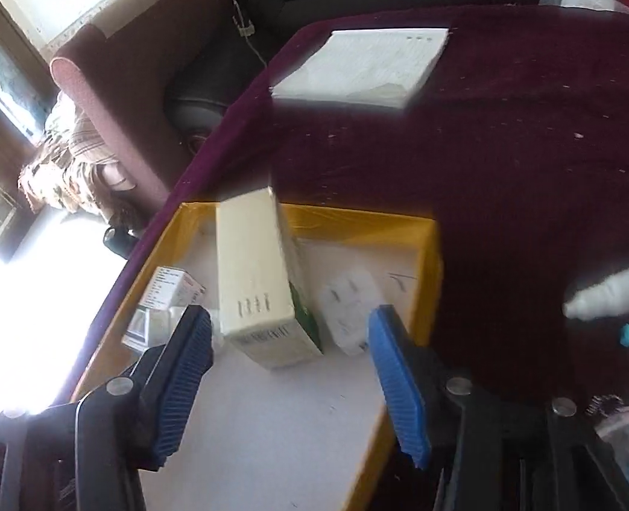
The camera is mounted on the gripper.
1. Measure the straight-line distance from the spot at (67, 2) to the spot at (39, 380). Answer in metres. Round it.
2.4
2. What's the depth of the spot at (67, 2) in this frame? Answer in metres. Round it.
1.7
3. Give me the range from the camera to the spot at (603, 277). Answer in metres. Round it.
0.2
